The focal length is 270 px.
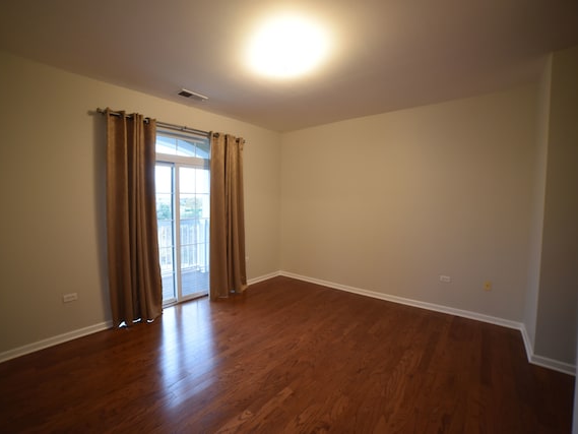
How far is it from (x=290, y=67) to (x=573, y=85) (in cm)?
232

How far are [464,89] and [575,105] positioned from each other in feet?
3.31

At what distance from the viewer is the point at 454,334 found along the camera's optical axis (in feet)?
9.50

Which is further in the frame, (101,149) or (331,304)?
(331,304)

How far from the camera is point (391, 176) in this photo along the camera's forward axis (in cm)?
380

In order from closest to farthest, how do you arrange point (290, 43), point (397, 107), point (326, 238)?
point (290, 43), point (397, 107), point (326, 238)

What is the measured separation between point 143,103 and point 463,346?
432 cm

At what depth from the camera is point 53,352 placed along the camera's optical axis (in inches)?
96.4

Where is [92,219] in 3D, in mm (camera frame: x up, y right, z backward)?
(-22, -2083, -2792)

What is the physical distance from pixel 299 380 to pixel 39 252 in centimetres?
265

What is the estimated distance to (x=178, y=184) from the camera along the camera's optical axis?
142 inches

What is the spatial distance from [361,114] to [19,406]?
4540 mm

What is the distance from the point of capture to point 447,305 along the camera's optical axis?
3.45 meters

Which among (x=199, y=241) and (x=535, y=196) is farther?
(x=199, y=241)

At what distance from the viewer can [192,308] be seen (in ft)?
11.6

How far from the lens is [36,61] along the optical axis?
93.5 inches

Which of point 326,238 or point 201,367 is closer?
point 201,367

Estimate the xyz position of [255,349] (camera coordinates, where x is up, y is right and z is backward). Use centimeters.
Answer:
(-128, -32, -257)

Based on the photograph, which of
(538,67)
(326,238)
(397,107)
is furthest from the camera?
(326,238)

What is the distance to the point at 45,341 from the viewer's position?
251cm

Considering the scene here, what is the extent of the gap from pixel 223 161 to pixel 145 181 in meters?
1.19

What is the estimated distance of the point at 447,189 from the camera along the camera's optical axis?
3.38 metres

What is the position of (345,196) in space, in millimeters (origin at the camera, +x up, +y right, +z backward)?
(322, 901, -4259)
